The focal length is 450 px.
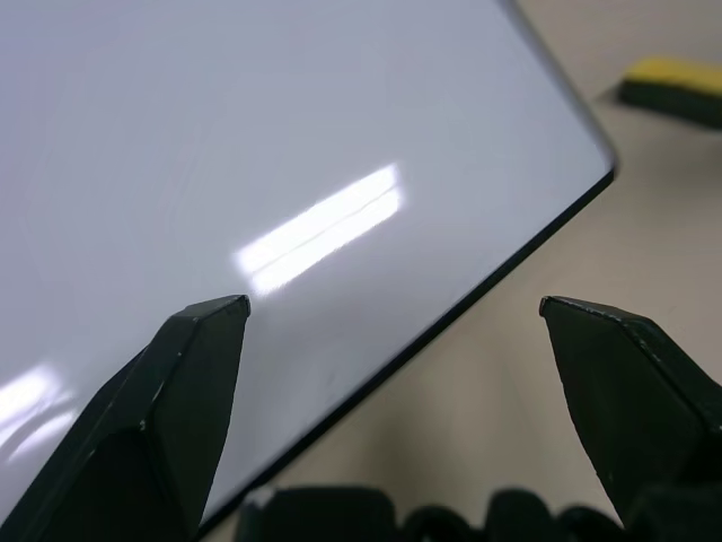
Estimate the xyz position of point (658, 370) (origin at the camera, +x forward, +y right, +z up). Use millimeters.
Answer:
(66, 45, -15)

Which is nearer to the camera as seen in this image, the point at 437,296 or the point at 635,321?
the point at 635,321

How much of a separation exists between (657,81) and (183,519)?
0.33 meters

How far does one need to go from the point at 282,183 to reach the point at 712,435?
12.4 centimetres

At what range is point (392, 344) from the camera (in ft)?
0.45

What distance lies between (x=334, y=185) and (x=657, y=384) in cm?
11.1

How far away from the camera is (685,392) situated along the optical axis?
62 mm

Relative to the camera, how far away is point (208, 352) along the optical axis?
3.00 inches

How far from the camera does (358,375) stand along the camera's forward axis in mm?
130

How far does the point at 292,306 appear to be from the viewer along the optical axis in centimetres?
13.3

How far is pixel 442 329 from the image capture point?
0.14 meters

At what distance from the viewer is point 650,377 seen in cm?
6.7

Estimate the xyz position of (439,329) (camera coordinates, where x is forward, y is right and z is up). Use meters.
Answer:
(0.145, 0.025, -0.018)

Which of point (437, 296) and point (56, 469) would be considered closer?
point (56, 469)

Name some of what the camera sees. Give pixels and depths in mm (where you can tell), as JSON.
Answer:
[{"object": "eraser", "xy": [677, 87], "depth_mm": 264}, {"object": "whiteboard", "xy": [281, 168]}]

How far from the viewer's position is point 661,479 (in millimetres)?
65

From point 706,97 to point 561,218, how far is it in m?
0.17

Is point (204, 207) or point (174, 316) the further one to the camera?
point (204, 207)
